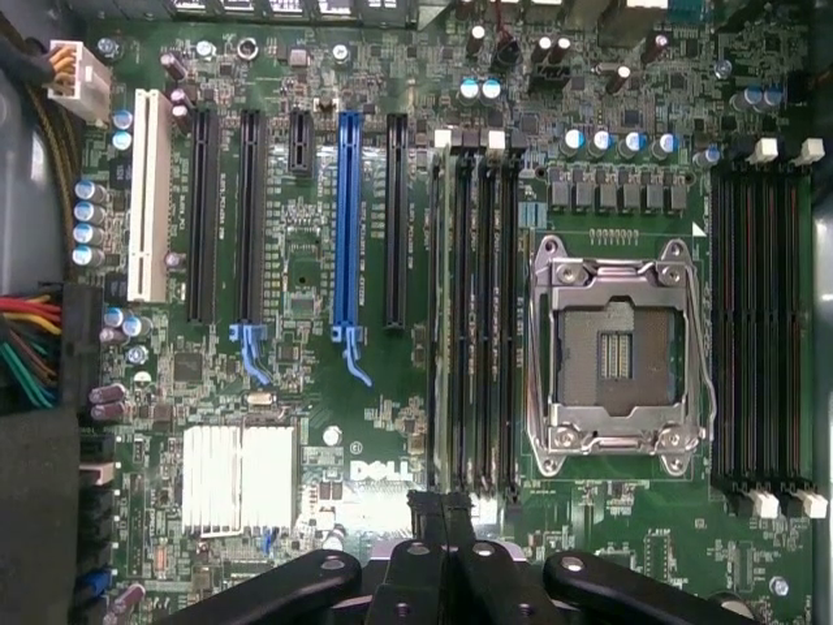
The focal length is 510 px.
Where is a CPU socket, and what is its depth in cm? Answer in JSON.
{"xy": [617, 371], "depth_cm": 22.5}
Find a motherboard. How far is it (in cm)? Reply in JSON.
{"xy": [484, 253], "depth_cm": 22.6}
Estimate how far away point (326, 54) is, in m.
0.23
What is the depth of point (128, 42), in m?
0.23
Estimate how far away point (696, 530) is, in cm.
22.7
